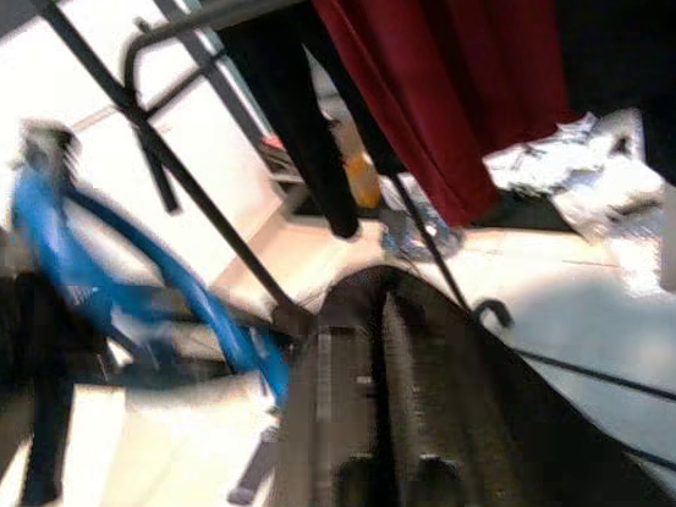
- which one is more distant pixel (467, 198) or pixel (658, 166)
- pixel (467, 198)
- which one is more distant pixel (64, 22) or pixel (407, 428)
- pixel (64, 22)
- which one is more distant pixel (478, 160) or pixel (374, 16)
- pixel (478, 160)
